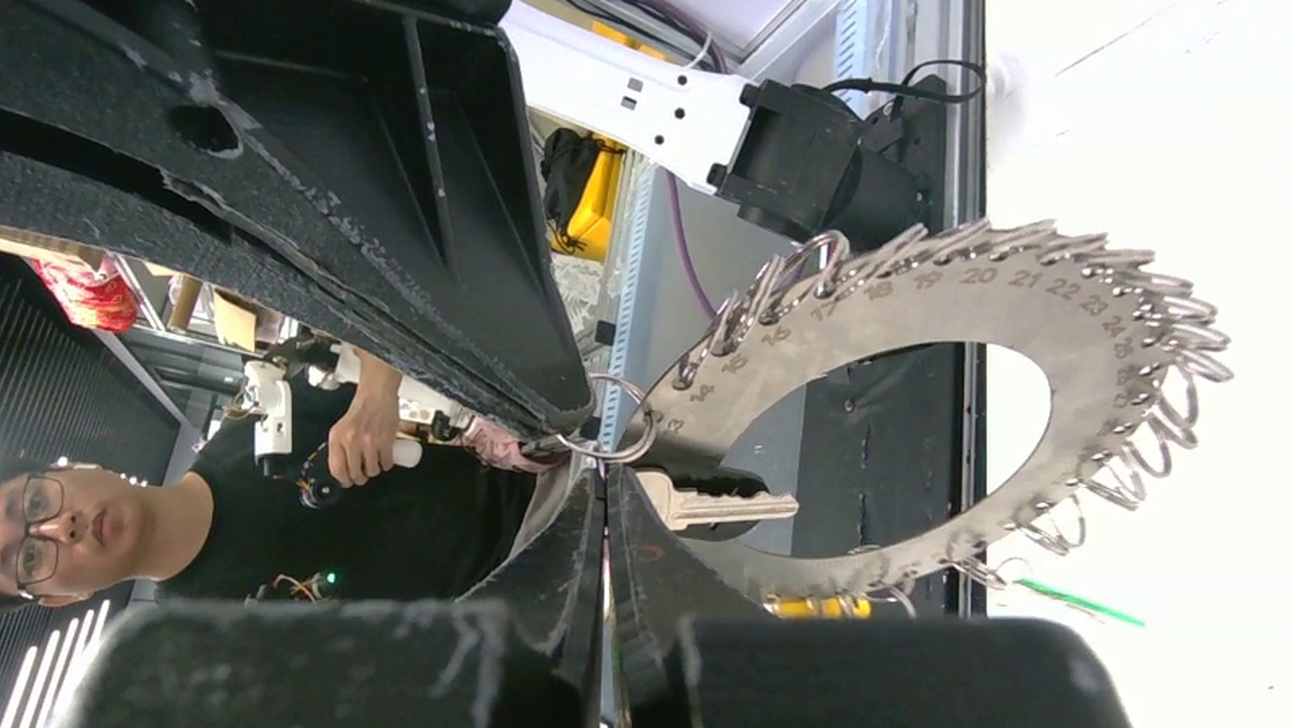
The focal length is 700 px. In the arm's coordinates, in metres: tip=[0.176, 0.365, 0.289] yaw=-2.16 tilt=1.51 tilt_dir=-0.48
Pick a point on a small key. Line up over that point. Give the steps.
Small key: pixel (687, 509)
Going straight down, the gripper lands at: (1267, 627)
Offset right in the picture ≈ -0.013 m
Offset up in the picture ≈ 0.003 m
Picture right, in the arm's axes = (cos(yaw), sin(yaw)) = (cos(-2.16), sin(-2.16)) = (-0.556, -0.831)
Picture up, in the arm's axes = (-sin(yaw), cos(yaw)) = (0.831, -0.556)
Move = offset right × picture right + offset up × picture up = -0.013 × (-0.556, -0.831) + 0.003 × (0.831, -0.556) = (0.010, 0.009) m
Goal = tip + move = (0.176, 0.365) + (0.010, 0.009) = (0.186, 0.374) m
Distance to move = √(0.010² + 0.009²) = 0.013 m
Lined up to begin with (within 0.02 m)? 0.013 < 0.02, so yes
